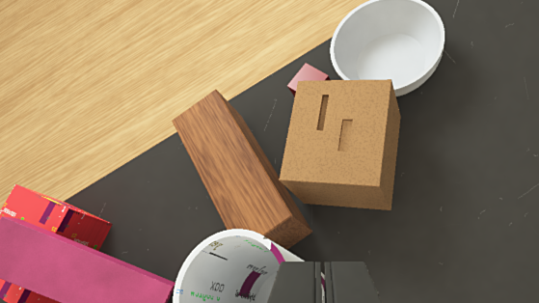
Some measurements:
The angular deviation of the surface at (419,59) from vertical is 89 degrees.
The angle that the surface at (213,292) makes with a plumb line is 1 degree.
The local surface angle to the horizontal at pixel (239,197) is 0 degrees.
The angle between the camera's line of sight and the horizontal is 58 degrees.
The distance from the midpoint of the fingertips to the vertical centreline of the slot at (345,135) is 169 millimeters.
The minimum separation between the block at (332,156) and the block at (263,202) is 8 millimeters.
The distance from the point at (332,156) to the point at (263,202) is 79 millimeters.
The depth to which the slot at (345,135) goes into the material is 3 millimeters.
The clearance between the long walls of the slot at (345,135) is 10 millimeters.
